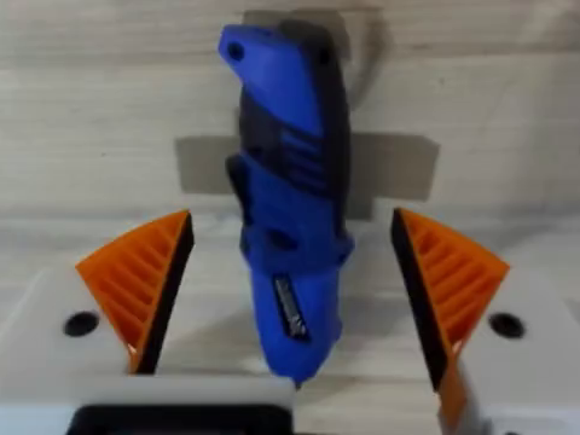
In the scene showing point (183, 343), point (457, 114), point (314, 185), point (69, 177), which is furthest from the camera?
point (183, 343)

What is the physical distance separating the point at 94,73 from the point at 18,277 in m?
0.161

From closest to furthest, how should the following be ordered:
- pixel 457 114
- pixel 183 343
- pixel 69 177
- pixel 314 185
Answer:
1. pixel 314 185
2. pixel 457 114
3. pixel 69 177
4. pixel 183 343

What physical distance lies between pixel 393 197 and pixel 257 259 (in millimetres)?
80

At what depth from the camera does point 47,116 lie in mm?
223

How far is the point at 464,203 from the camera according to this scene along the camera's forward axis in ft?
0.751

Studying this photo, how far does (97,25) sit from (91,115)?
1.75 inches

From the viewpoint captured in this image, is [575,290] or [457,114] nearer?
[457,114]

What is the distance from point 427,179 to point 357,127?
0.046 m

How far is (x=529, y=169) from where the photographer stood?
0.216m

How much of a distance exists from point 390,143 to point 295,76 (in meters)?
0.060

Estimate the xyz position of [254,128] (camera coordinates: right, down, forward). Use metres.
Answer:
(-0.015, -0.037, 0.185)

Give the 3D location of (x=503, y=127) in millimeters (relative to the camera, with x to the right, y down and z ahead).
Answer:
(99, -42, 206)

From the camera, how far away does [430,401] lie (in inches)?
12.55

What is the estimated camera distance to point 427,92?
7.89 inches

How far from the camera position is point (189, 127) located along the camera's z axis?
0.721 feet

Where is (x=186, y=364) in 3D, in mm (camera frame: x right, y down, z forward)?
(-76, 107, 323)

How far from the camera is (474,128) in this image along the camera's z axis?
0.680 ft

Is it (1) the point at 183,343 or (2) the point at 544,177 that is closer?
(2) the point at 544,177

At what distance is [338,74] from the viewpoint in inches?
7.40

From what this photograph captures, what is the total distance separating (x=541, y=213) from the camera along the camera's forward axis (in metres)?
0.228

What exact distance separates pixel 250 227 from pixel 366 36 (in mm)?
98
